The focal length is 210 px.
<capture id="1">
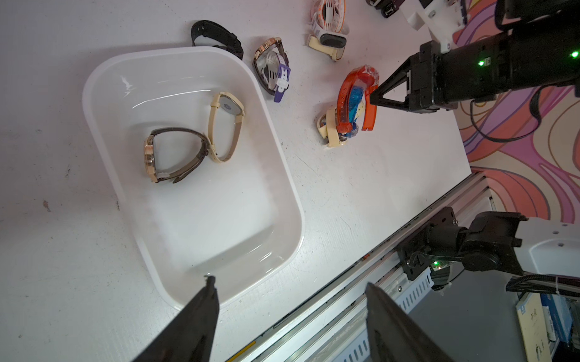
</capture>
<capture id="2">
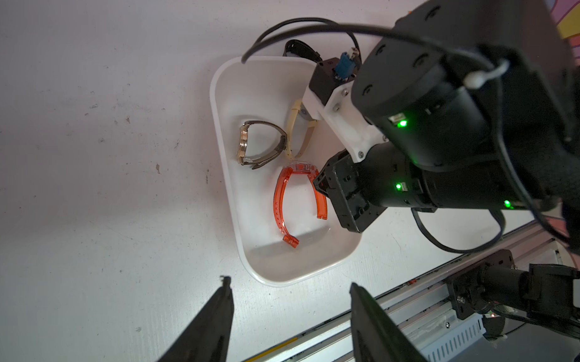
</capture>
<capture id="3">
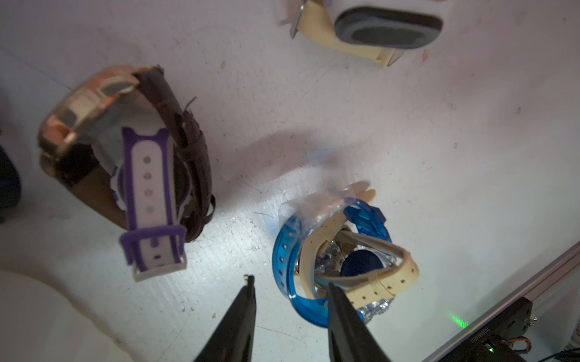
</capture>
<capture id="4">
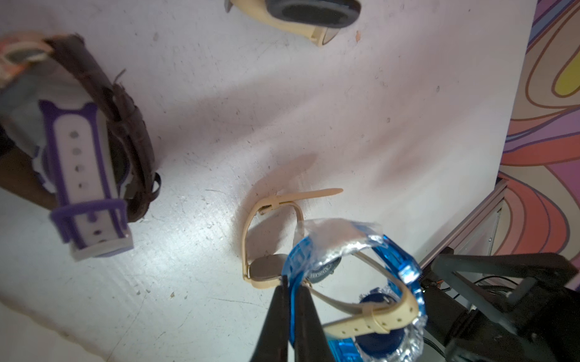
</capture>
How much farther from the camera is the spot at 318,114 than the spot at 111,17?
about 6.8cm
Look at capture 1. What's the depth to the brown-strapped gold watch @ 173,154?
about 25.7cm
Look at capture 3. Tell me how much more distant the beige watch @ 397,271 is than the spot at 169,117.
about 2.1cm
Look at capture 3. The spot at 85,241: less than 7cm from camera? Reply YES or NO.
NO
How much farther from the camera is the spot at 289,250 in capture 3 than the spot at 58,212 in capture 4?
4.0cm
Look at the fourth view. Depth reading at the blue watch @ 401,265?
about 10.5cm
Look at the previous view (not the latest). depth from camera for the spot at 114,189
about 9.1cm
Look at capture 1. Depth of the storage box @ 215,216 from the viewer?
about 27.1cm
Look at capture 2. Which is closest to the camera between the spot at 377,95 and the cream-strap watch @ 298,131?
the spot at 377,95
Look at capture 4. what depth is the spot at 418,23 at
about 18.0cm
